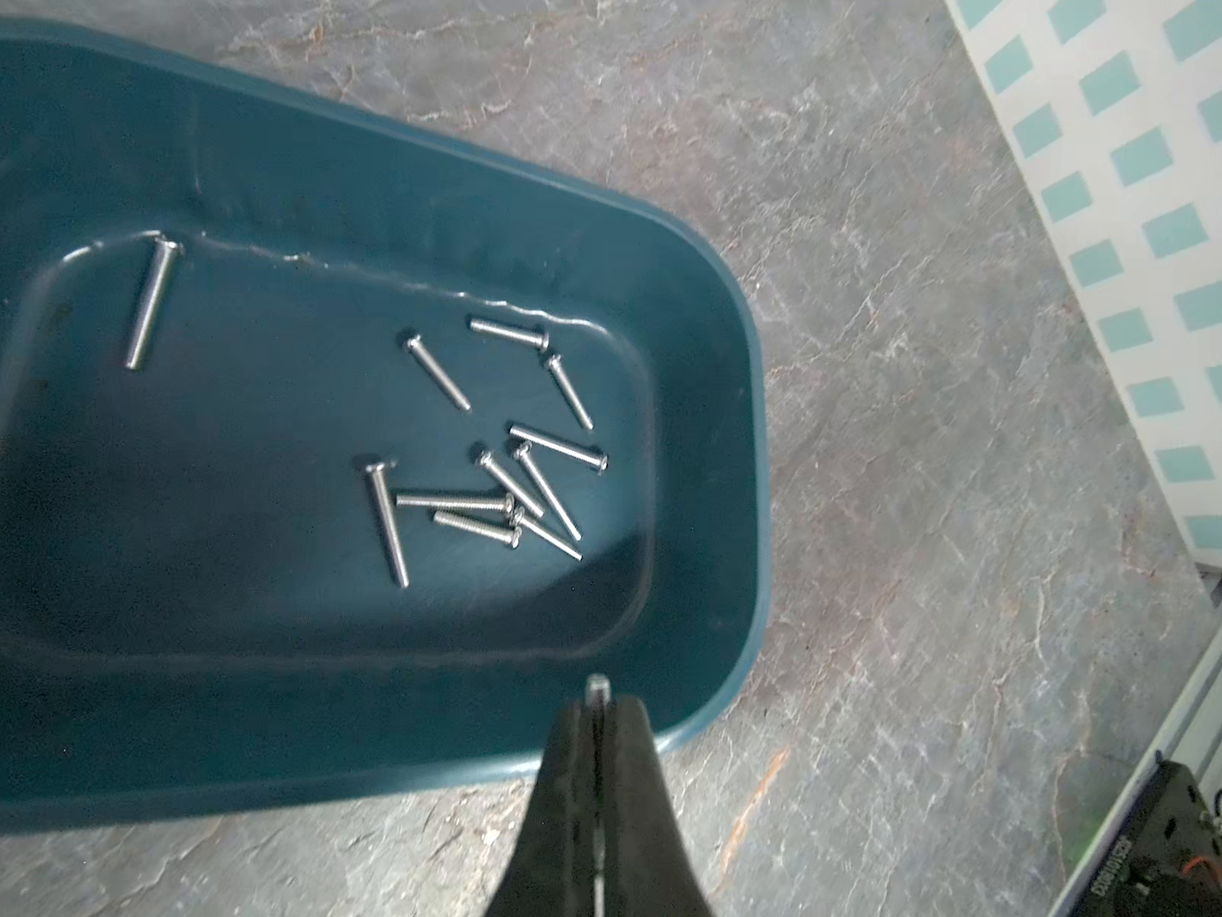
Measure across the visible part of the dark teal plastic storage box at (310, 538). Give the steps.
Physical size ≈ 16.1 cm
Edges: (310, 97), (310, 799)
Size in the image = 799 - 97 = 702 px
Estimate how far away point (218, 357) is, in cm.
17.3
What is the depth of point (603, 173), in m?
0.250
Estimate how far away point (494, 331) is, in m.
0.207
